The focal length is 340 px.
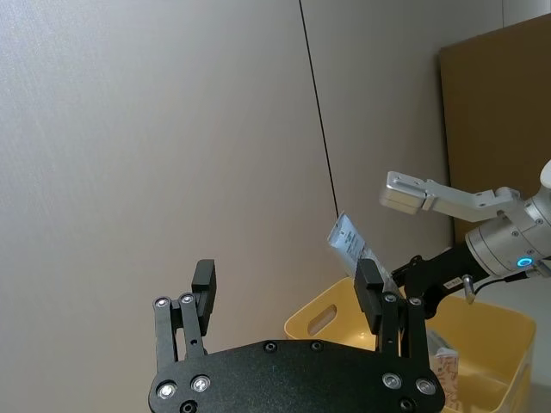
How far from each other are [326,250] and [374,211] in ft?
0.516

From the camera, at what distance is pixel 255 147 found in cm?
48.4

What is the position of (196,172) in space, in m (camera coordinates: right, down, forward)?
(-0.098, -0.045, 0.427)

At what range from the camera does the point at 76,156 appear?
339 millimetres

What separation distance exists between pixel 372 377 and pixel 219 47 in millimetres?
430

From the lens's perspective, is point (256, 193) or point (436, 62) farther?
point (436, 62)

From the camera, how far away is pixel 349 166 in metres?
0.626

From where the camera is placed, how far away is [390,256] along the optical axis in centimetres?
73.7

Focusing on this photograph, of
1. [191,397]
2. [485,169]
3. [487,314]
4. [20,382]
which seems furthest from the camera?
[485,169]

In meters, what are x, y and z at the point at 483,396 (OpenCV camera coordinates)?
(0.293, 0.264, 0.470)

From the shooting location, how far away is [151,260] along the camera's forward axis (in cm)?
39.7

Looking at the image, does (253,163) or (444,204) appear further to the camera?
(253,163)

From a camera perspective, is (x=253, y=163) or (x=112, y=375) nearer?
(x=112, y=375)

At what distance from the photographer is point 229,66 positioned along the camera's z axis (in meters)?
0.448

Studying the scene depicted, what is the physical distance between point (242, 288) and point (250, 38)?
35.2 centimetres

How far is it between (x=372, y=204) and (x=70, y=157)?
53.1cm

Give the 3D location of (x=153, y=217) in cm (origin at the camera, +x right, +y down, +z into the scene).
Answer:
(-14.1, 1.1, 39.5)

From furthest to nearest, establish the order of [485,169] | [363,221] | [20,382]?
[485,169], [363,221], [20,382]

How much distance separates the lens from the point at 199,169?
429mm

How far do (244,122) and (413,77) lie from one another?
47.8 centimetres

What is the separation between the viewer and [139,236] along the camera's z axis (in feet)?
1.265

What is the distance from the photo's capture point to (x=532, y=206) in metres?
0.322

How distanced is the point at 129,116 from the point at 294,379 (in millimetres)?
344
